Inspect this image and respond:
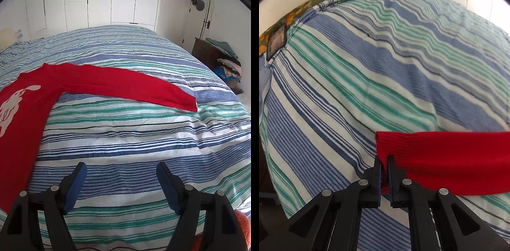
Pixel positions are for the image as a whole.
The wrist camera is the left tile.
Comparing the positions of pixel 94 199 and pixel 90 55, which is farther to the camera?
pixel 90 55

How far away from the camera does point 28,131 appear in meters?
0.178

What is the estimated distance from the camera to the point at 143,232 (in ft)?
0.296

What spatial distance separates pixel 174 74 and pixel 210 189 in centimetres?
32.6

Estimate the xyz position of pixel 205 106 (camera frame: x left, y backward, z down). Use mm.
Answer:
(-204, -251, -51)

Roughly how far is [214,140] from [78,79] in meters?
0.343

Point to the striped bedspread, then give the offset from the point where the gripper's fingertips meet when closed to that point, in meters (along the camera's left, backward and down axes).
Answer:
(138,135), offset (-0.026, -0.064, -0.028)

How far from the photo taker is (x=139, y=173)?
152mm

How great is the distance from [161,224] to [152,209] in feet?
0.076

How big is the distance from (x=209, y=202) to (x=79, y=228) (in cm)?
13.6

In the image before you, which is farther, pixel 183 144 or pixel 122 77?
pixel 122 77

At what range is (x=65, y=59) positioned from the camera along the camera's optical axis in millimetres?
386

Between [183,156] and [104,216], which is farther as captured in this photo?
[183,156]

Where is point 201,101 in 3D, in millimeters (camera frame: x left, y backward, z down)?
(-201, -264, -65)

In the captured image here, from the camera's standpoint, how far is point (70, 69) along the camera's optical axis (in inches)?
12.28

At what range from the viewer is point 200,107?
9.79 inches

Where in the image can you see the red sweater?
(13, 135)

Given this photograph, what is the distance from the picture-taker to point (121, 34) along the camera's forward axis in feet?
2.274

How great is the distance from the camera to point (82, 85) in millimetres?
264
